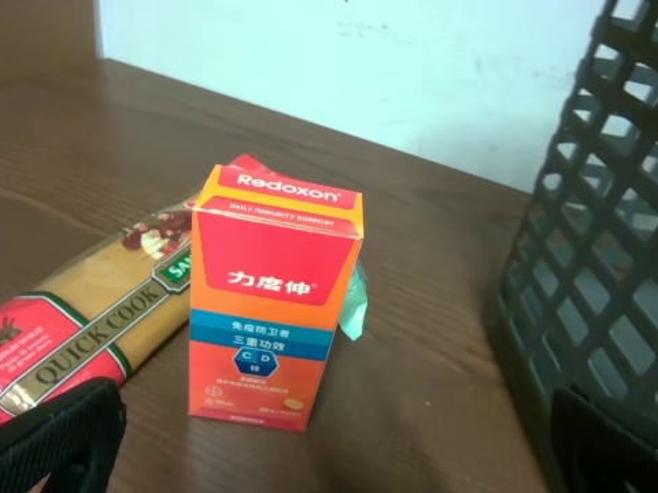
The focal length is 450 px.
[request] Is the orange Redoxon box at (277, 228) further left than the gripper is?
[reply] Yes.
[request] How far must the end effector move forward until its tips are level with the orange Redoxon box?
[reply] The orange Redoxon box: 0.090 m.
